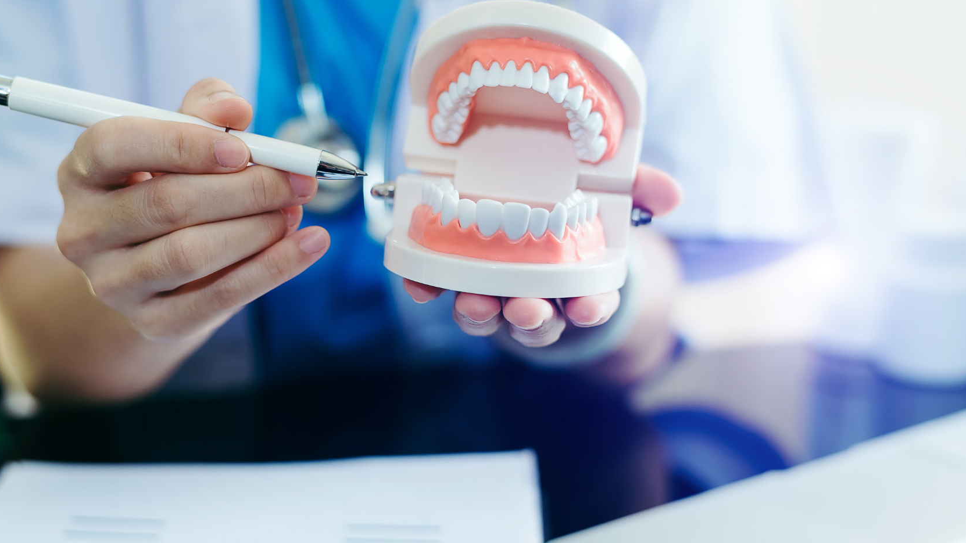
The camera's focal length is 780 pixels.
measured depth of the white plastic base of model: 8.6 in
sensor-to-white pen at [117, 107] distance: 9.1 in
point [545, 65] depth: 8.7 in
nearest pick (point [146, 143], point [461, 134]): point [146, 143]
range to point [196, 165]: 8.9 in
the white plastic base of model at [504, 271]–the white pen at [117, 107] distance: 4.9 in
